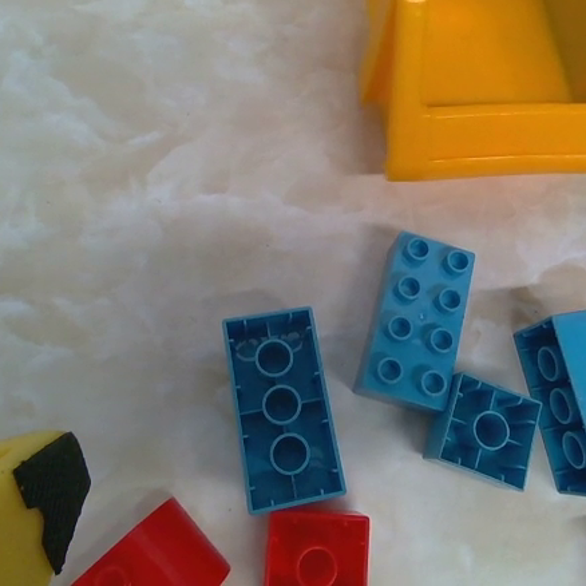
(1) To grab the blue lego at <412, 348>, should the gripper move toward the right or left side of the image?
Solution: Right.
(2) Moving the blue lego at <412, 348> the greatest distance sideways to touch a side border, which border, right or left, would it touch?
Solution: Left.
